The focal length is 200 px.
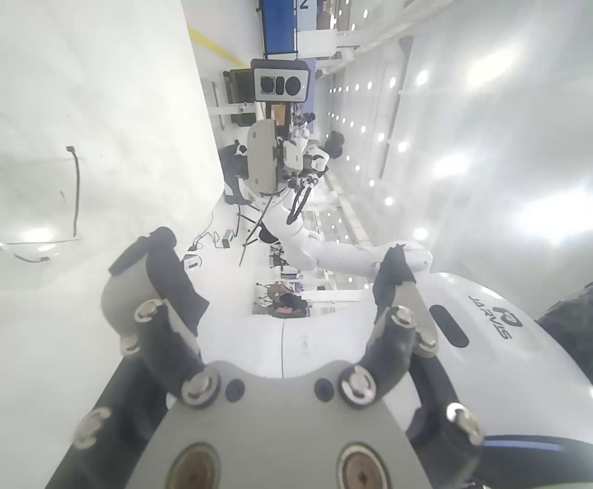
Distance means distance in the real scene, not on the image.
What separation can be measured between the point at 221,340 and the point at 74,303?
0.774 ft

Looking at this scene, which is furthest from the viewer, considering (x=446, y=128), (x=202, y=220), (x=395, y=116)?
(x=395, y=116)

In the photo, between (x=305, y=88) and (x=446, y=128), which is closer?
(x=305, y=88)

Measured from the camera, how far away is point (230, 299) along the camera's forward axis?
2.755m

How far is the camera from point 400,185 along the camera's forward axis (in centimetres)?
515.1

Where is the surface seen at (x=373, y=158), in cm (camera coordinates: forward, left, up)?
(609.5, -260.9, 248.5)

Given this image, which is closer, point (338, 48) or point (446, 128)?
point (446, 128)

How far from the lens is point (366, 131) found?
616.3 centimetres

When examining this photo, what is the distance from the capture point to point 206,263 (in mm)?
2056

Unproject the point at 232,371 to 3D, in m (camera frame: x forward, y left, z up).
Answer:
(0.062, 0.016, -0.038)

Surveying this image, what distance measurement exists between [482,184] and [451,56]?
246.3cm

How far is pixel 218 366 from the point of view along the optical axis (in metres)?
0.063

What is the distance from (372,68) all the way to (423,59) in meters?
1.682

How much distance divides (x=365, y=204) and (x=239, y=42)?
484.1cm

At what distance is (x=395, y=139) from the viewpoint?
519.2 centimetres

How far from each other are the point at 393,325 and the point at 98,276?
33.4cm

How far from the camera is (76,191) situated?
0.239 m

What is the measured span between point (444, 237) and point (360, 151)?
12.121ft

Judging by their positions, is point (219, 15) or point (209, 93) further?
point (219, 15)

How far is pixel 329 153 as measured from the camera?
7.526 feet

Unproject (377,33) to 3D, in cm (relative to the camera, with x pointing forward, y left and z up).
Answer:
(487.5, -217.3, 493.9)

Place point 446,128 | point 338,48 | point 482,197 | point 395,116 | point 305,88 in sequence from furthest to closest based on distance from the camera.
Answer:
point 338,48
point 395,116
point 446,128
point 482,197
point 305,88

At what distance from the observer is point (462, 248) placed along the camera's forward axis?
3948 millimetres
